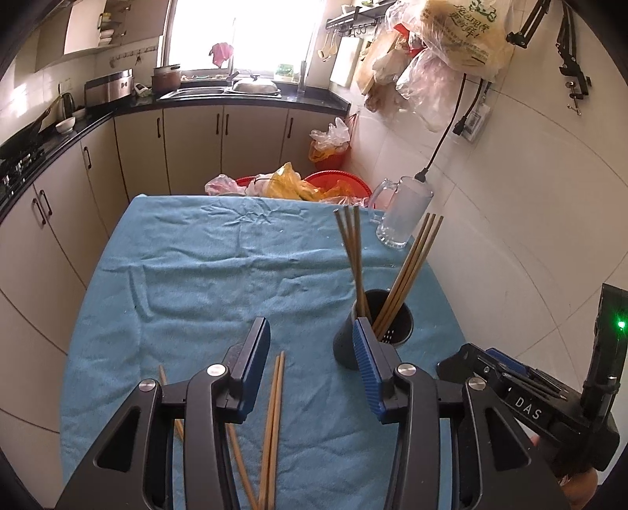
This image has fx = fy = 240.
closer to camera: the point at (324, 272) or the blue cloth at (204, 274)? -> That would be the blue cloth at (204, 274).
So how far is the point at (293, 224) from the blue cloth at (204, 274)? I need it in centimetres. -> Roughly 21.9 cm in a straight line.
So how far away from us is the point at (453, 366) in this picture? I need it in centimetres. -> It's 34.1 cm away.
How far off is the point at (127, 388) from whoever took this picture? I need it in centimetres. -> Roughly 21.5 cm from the viewpoint.
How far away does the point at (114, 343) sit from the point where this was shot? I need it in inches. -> The point at (114, 343) sits about 9.7 in away.
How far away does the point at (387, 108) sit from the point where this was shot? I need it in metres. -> 0.823 m or so.
